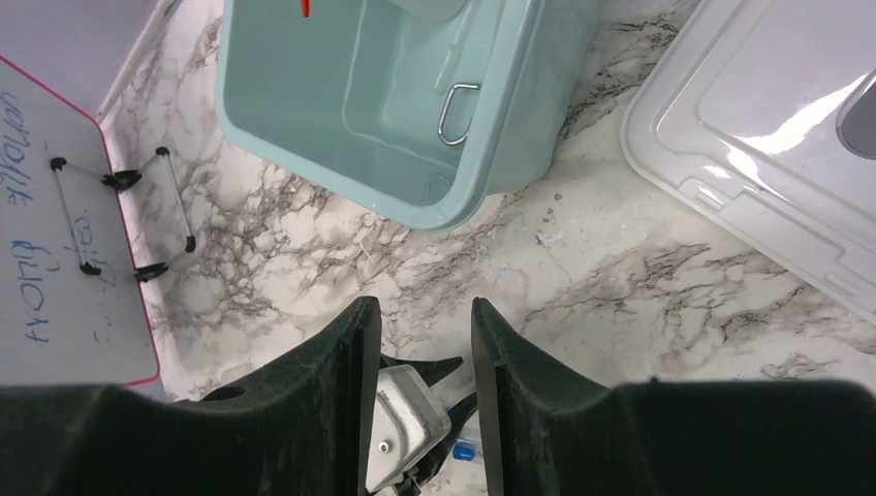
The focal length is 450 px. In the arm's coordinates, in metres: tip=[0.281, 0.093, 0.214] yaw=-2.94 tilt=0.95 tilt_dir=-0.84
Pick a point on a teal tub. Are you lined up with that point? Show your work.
Teal tub: pixel (289, 94)
Where the gripper would land if it went straight down: (602, 255)
Error right in the image ≈ -0.197 m
Error up in the image ≈ 0.119 m
Image right, in the arm's axes = (cos(yaw), sin(yaw)) = (cos(-2.94), sin(-2.94)) = (-0.980, -0.200)
Image up, in the arm's axes = (-sin(yaw), cos(yaw)) = (0.200, -0.980)
Move = error right × image right + error up × image up = -0.197 × (-0.980, -0.200) + 0.119 × (0.200, -0.980) = (0.217, -0.077) m
New position = tip + move = (0.281, 0.093) + (0.217, -0.077) = (0.498, 0.016) m
Length of the move = √(0.217² + (-0.077)²) = 0.230 m
Lined up (within 0.02 m)? 0.230 ≥ 0.02, so no
